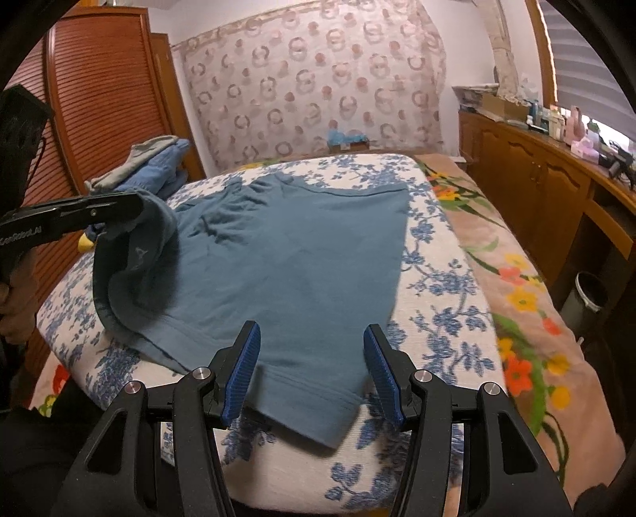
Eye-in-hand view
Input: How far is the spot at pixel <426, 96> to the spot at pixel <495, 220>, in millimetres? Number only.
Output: 1528
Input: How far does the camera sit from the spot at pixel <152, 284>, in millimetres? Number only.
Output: 217
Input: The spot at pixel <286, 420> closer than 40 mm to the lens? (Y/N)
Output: N
